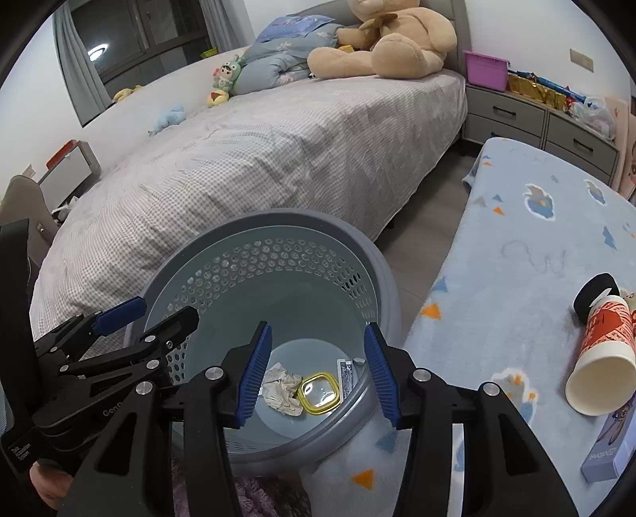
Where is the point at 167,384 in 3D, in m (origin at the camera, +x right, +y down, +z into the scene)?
(-0.070, 0.055, 0.087)

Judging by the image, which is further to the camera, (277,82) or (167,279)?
(277,82)

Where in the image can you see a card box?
(345, 372)

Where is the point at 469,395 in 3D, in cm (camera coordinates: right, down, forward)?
(5.5, 4.7, 6.8)

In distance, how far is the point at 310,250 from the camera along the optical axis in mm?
283

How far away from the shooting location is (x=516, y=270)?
17.8 cm

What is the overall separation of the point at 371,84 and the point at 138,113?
4.882ft

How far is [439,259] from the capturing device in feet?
2.341

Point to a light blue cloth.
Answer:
(537, 247)

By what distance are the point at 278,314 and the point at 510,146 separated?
21.62 inches

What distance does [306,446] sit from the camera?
0.109 metres

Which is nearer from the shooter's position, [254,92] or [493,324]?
[493,324]

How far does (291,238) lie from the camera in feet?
0.928

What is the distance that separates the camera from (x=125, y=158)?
3.088 feet

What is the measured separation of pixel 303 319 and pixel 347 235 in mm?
197

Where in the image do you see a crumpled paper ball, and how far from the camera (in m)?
(280,384), 0.361 m

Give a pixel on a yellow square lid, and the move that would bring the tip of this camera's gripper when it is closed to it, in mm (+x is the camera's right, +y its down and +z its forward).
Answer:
[320, 398], offset (2, 173, 219)

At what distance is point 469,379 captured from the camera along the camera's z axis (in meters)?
0.135

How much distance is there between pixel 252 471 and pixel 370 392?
0.087 meters

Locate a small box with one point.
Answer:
(608, 449)

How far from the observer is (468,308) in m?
0.170

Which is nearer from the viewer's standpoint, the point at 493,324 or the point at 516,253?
the point at 493,324
